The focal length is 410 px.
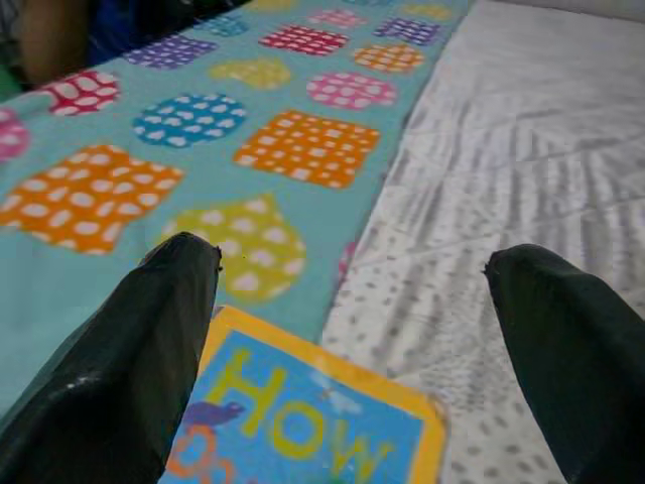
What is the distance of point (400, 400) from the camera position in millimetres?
250

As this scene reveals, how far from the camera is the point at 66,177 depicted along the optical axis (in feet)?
1.31

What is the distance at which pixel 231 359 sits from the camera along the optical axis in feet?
0.84

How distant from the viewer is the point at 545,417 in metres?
0.08

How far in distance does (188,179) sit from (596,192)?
1.398ft

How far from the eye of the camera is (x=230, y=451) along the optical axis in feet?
0.71

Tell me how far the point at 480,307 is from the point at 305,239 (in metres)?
0.15

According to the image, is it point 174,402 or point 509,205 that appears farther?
point 509,205

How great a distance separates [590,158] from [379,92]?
0.925 ft

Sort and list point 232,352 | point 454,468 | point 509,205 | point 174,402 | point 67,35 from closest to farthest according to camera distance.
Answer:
1. point 174,402
2. point 454,468
3. point 232,352
4. point 509,205
5. point 67,35

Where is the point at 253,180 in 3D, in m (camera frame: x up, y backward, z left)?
(0.057, -0.412, 0.067)

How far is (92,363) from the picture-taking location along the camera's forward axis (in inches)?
2.20

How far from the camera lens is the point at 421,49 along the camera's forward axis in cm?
73.9

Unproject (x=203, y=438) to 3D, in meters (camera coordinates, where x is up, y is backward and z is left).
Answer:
(-0.106, -0.218, 0.062)

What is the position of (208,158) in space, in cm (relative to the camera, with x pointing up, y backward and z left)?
(8.4, -43.8, 12.0)

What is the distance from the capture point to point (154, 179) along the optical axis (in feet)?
1.33

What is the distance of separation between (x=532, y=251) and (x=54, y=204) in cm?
40.0

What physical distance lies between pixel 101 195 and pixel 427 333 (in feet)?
1.03

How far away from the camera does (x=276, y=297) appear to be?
0.30m

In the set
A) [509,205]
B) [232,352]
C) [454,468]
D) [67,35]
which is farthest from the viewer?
[67,35]

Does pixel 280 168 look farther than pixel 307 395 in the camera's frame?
Yes
